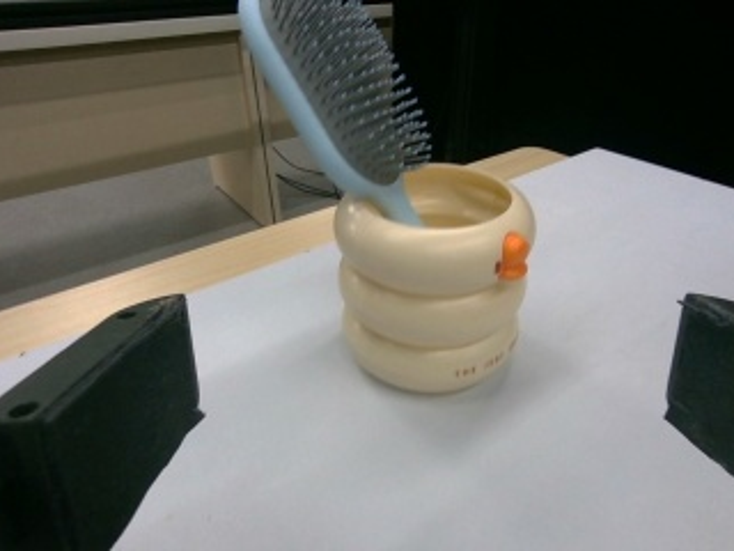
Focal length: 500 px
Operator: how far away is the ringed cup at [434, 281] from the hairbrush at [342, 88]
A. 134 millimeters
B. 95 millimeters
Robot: B. 95 millimeters
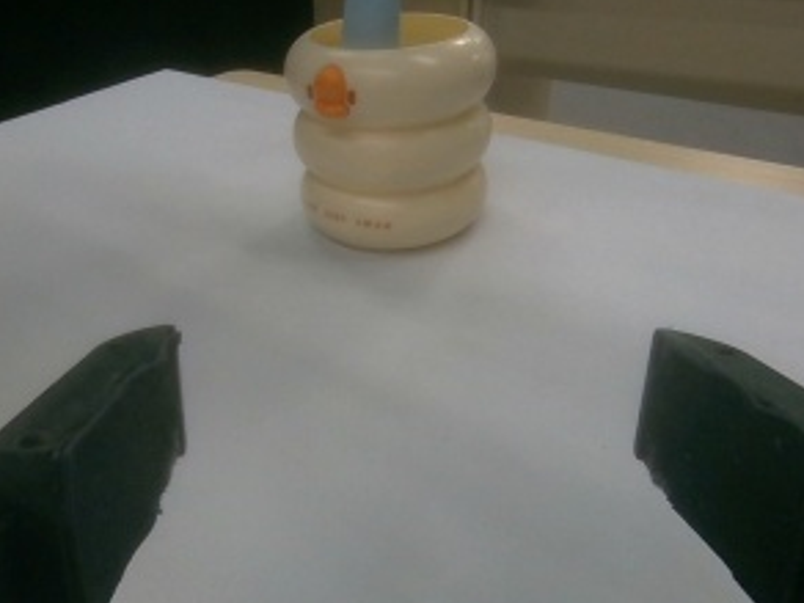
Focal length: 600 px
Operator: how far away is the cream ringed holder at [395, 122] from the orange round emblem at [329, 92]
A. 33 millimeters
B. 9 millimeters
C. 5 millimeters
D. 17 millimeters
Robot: A. 33 millimeters
